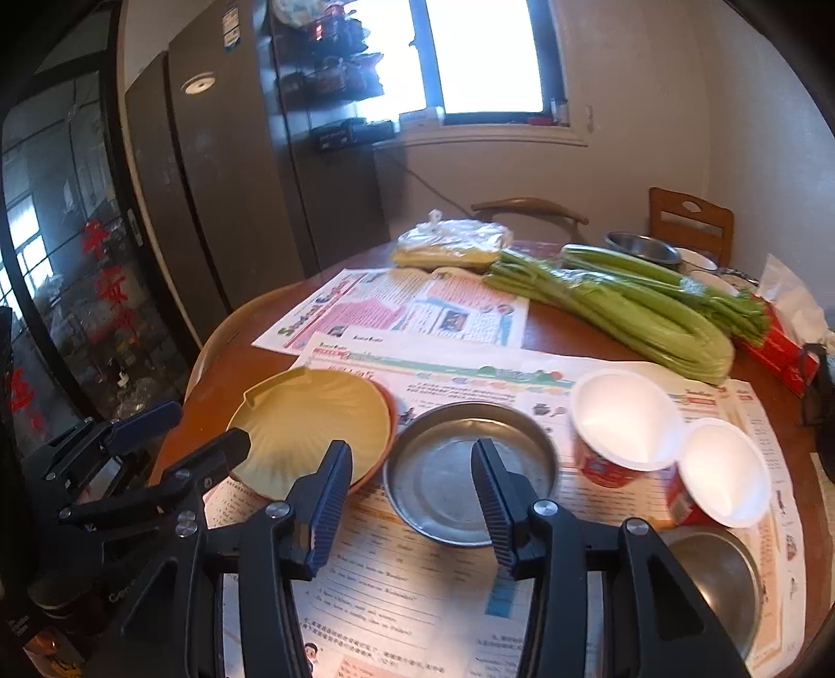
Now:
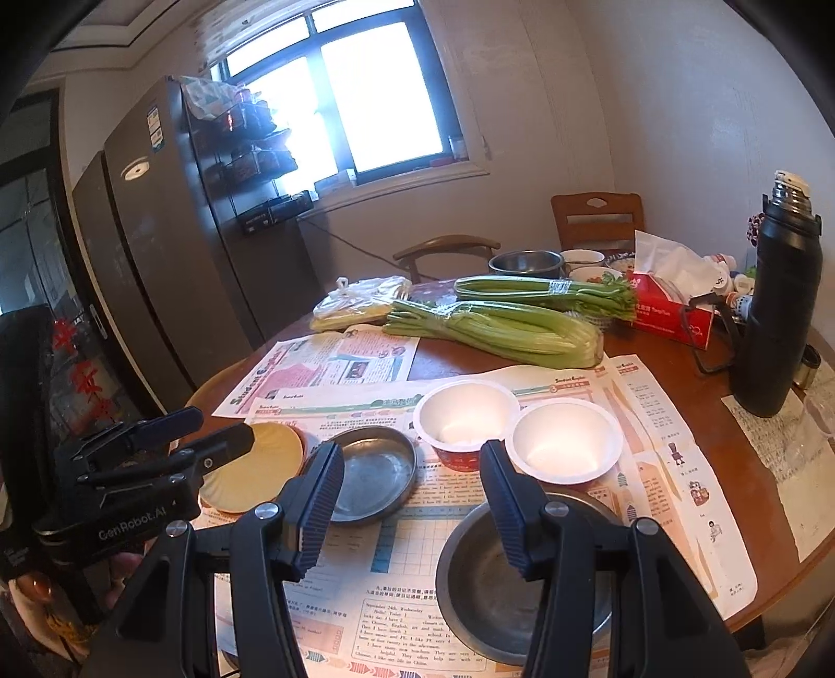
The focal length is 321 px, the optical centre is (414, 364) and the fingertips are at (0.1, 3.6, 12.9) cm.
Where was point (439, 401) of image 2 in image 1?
[594, 388]
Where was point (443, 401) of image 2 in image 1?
[598, 390]
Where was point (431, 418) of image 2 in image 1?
[583, 409]
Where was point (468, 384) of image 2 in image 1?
[628, 376]
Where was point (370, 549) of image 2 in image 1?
[486, 582]
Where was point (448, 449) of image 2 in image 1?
[607, 457]
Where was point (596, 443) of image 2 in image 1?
[746, 481]
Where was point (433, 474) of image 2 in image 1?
[571, 485]
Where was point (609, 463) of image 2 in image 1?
[761, 509]
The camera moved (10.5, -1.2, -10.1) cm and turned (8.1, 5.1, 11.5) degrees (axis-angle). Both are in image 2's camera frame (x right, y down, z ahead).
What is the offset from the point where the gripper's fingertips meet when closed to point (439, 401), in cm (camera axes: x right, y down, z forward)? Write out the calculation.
Match in image 1: (594, 388)
Lens distortion: too large to triangulate
Estimated depth ≈ 35.4 cm
Right of the camera = (x − centre x) × depth ÷ focal length = (439 − 414) × 35.4 ÷ 321 = 2.8 cm
Down from the camera = (y − centre y) × depth ÷ focal length = (401 − 364) × 35.4 ÷ 321 = 4.1 cm
Offset = (right, down, depth) − fingertips = (2.8, 4.1, 35.4) − (0.1, 3.6, 12.9) = (2.7, 0.5, 22.5) cm
Between the fingers? no
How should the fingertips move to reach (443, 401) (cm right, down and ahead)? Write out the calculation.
Match in image 1: (598, 390)
Lens distortion: too large to triangulate
Estimated depth ≈ 35.7 cm
Right of the camera = (x − centre x) × depth ÷ focal length = (443 − 414) × 35.7 ÷ 321 = 3.2 cm
Down from the camera = (y − centre y) × depth ÷ focal length = (401 − 364) × 35.7 ÷ 321 = 4.1 cm
Offset = (right, down, depth) − fingertips = (3.2, 4.1, 35.7) − (0.1, 3.6, 12.9) = (3.1, 0.5, 22.8) cm
Between the fingers? no
